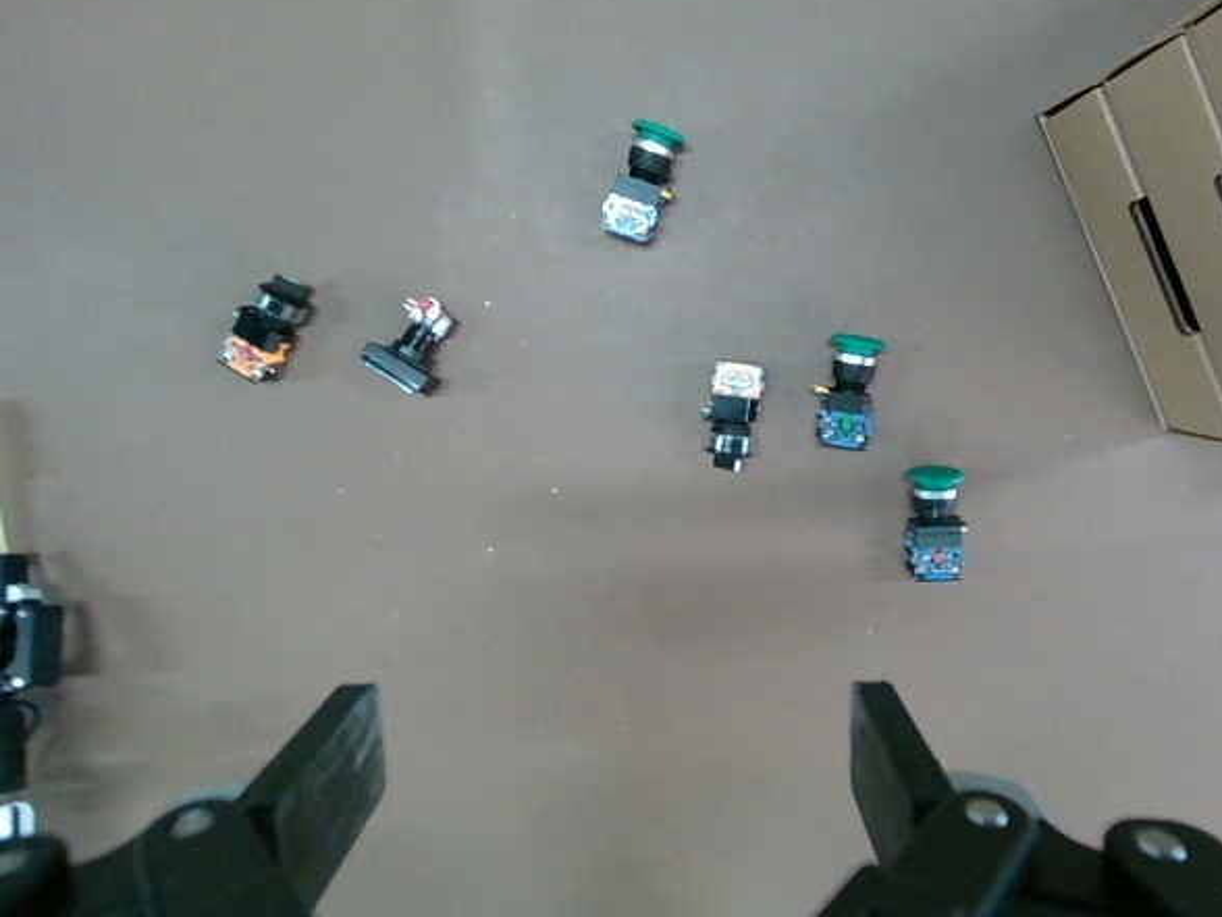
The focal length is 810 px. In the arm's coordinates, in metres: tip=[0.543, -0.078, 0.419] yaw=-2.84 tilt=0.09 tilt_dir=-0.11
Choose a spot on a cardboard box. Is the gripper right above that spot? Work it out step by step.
Cardboard box: pixel (1206, 211)
Going straight down, the gripper lands at: (698, 456)
Error right in the picture ≈ 0.275 m
Error up in the picture ≈ 0.145 m
Picture right, in the arm's axes = (cos(yaw), sin(yaw)) = (cos(-2.84), sin(-2.84)) = (-0.955, -0.297)
Picture up, in the arm's axes = (-sin(yaw), cos(yaw)) = (0.297, -0.955)
Move = error right · picture right + error up · picture up = 0.275 · (-0.955, -0.297) + 0.145 · (0.297, -0.955) = (-0.220, -0.220) m
Target = tip + move = (0.543, -0.078) + (-0.220, -0.220) = (0.323, -0.298) m
Length of the move = √((-0.220)² + (-0.220)²) = 0.311 m
Lined up (within 0.02 m)? 0.311 ≥ 0.02, so no
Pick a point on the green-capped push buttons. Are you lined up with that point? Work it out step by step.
Green-capped push buttons: pixel (853, 387)
Going straight down, the gripper lands at: (698, 456)
Error right in the picture ≈ 0.107 m
Error up in the picture ≈ 0.049 m
Picture right, in the arm's axes = (cos(yaw), sin(yaw)) = (cos(-2.84), sin(-2.84)) = (-0.955, -0.297)
Picture up, in the arm's axes = (-sin(yaw), cos(yaw)) = (0.297, -0.955)
Move = error right · picture right + error up · picture up = 0.107 · (-0.955, -0.297) + 0.049 · (0.297, -0.955) = (-0.088, -0.079) m
Target = tip + move = (0.543, -0.078) + (-0.088, -0.079) = (0.455, -0.157) m
Length of the move = √((-0.088)² + (-0.079)²) = 0.118 m
Lined up (within 0.02 m)? 0.118 ≥ 0.02, so no
